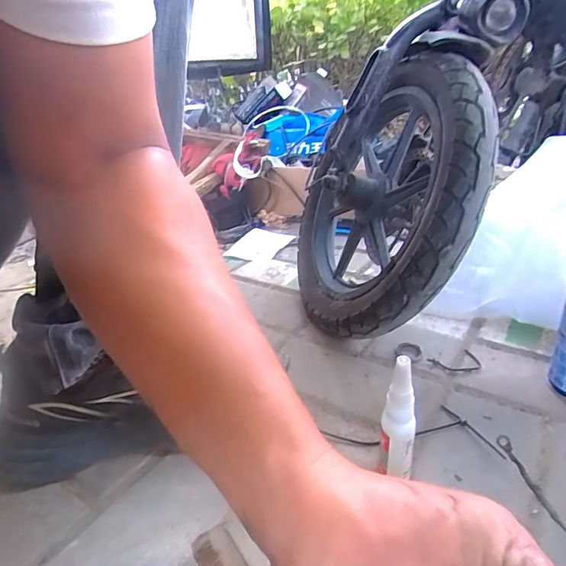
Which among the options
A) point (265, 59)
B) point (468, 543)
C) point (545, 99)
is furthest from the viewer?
point (265, 59)

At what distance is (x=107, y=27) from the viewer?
21.6 cm

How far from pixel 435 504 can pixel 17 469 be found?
1.224 ft

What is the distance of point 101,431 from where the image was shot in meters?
0.411

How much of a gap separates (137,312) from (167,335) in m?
0.021

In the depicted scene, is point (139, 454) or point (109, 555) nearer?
point (109, 555)

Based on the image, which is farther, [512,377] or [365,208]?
[365,208]

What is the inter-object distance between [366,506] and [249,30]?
4.111 ft

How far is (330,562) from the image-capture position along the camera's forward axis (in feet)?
0.506

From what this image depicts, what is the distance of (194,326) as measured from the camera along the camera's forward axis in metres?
0.215

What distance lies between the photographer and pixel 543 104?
88.0cm

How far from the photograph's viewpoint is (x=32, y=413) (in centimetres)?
38.7

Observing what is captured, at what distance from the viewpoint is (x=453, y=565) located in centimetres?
14.7

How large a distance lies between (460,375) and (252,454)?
0.383m

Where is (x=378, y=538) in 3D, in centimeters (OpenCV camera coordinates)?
(3.2, 8.5, 15.3)

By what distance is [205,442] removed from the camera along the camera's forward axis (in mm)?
197

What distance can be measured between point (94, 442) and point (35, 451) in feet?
0.159

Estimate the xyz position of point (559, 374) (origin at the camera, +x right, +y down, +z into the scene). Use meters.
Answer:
(0.275, 0.091, 0.457)

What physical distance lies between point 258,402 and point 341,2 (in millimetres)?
1296

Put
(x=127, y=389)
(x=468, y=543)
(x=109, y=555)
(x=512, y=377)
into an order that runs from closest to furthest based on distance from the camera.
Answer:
(x=468, y=543) < (x=109, y=555) < (x=127, y=389) < (x=512, y=377)

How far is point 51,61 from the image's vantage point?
0.733 feet

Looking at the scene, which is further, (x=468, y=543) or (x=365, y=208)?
(x=365, y=208)

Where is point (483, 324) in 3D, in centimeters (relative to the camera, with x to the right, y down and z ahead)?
(25.6, 5.3, 58.6)
